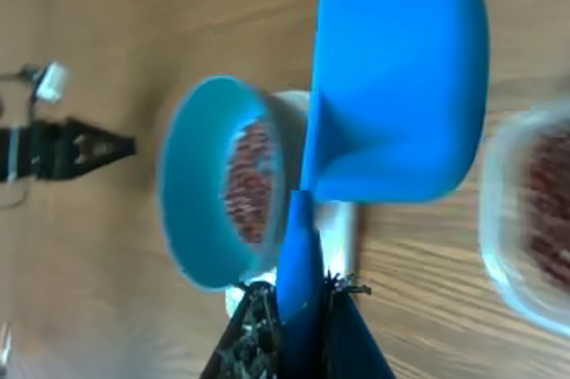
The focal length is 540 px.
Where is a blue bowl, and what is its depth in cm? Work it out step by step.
Location: (221, 260)
Endpoints: (197, 285), (252, 87)
Apparent size = sqrt((252 - 197)^2 + (285 - 87)^2) = 205 px
Real size ≈ 16.8 cm
Depth = focal length * real size / apparent size = 540 * 16.8 / 205 = 44.3 cm
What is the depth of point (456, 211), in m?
0.378
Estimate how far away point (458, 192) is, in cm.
37.8
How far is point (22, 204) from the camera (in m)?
1.076
